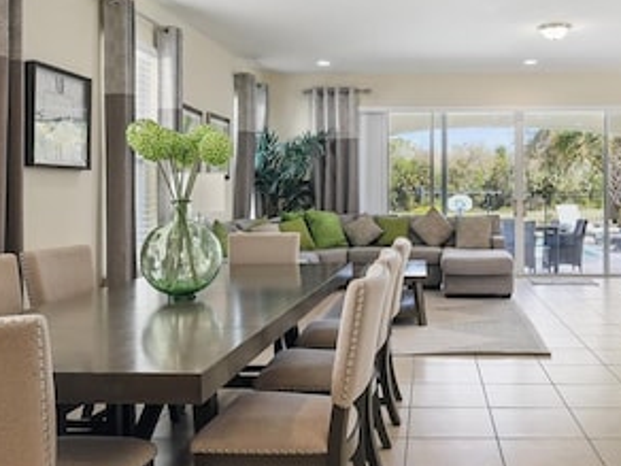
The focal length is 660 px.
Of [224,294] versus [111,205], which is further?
[111,205]

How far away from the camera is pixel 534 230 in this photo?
26.7 feet

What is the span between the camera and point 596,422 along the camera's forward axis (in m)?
3.29

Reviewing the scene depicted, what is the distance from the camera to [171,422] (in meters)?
3.32

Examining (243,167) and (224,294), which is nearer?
(224,294)

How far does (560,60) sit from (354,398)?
242 inches

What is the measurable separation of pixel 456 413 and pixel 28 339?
2.47 m

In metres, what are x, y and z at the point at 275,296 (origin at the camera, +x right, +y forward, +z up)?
(-0.13, 2.81, -0.26)

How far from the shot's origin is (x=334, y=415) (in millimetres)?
2103

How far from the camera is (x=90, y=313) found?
8.49 ft

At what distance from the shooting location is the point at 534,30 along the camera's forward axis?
569 cm

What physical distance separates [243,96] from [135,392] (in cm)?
597

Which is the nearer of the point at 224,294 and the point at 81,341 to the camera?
the point at 81,341

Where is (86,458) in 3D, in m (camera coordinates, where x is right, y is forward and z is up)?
(-0.61, 2.02, -0.62)

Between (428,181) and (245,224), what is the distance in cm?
267

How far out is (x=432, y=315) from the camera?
590cm

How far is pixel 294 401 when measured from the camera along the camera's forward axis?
234 cm

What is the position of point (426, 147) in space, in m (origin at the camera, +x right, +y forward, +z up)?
(1.53, 8.38, 1.11)

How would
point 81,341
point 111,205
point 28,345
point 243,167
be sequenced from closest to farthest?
point 28,345 < point 81,341 < point 111,205 < point 243,167

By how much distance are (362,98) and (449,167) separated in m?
1.42

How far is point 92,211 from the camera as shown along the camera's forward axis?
4608mm

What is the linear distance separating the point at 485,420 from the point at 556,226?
530cm

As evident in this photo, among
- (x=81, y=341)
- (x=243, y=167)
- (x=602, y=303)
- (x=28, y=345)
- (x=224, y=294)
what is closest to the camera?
(x=28, y=345)
